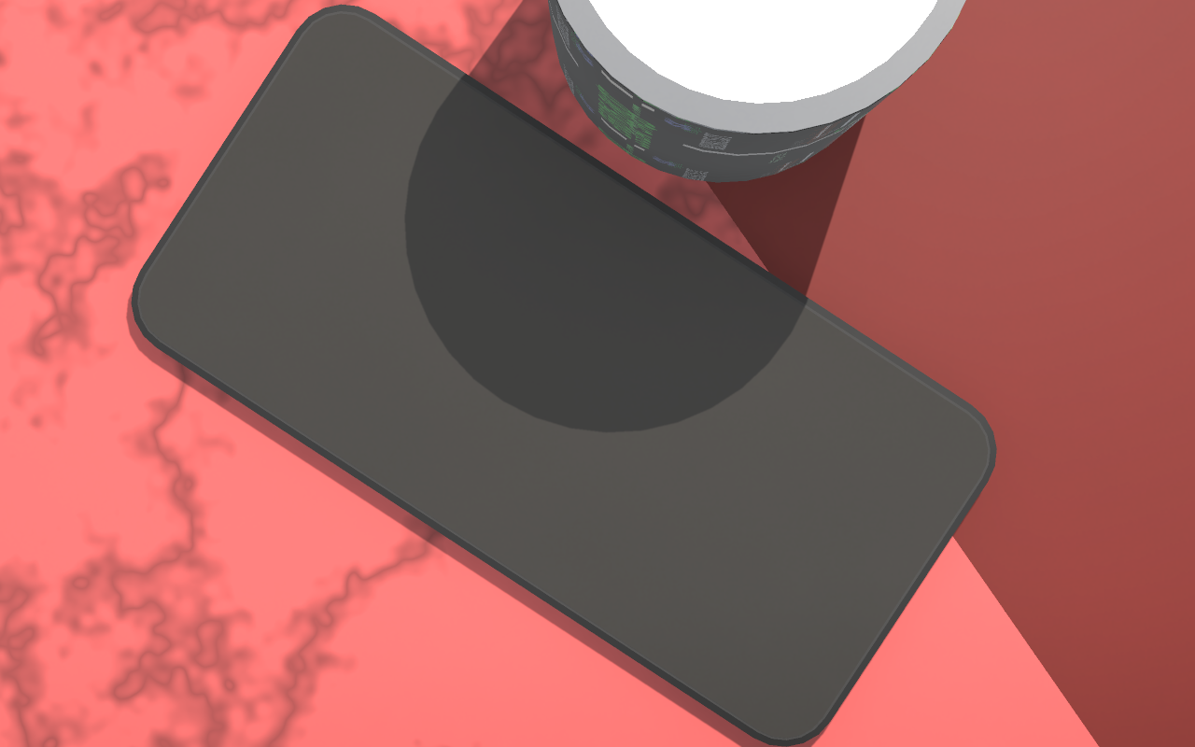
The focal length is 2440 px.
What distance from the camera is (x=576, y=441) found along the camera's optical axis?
0.470 meters

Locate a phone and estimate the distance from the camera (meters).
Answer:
(563, 375), 0.469 meters

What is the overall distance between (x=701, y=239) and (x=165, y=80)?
10.9cm

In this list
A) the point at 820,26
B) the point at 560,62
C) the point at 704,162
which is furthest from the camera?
the point at 560,62

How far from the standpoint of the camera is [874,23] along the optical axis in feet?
1.164

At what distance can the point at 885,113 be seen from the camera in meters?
0.477

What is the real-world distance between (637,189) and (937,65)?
64 mm

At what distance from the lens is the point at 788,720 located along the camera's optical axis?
47.0cm

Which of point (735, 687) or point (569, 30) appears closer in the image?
point (569, 30)

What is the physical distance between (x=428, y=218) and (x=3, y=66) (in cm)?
8.9

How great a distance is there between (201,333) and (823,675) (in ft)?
0.449

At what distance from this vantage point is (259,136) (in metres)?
0.469

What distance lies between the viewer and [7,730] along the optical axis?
479 millimetres

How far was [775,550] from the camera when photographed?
470 mm

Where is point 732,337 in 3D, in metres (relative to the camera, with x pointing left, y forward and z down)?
(-0.026, 0.469, -0.007)

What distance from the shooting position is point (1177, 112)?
0.477 metres

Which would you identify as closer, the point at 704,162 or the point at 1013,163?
the point at 704,162

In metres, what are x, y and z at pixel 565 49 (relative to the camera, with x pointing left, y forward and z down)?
(0.005, 0.409, -0.054)
